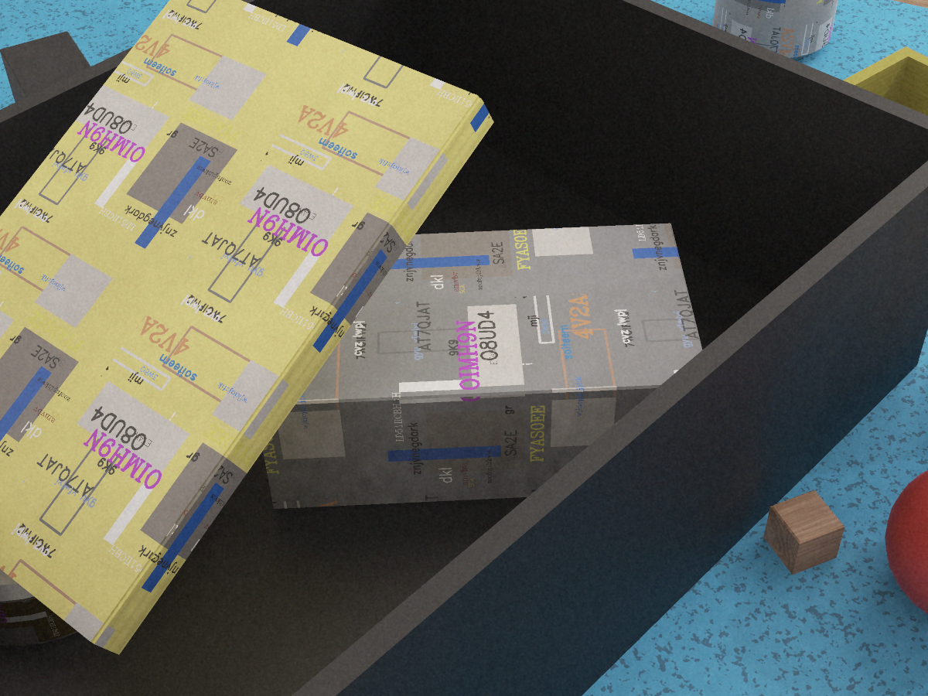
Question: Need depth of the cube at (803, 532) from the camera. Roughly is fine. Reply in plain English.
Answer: The cube at (803, 532) has a depth from the camera of 50 cm.

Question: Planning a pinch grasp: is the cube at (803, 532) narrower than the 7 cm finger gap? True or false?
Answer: True

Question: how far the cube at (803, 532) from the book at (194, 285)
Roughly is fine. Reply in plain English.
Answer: The Euclidean distance from the cube at (803, 532) to the book at (194, 285) measures 24 cm.

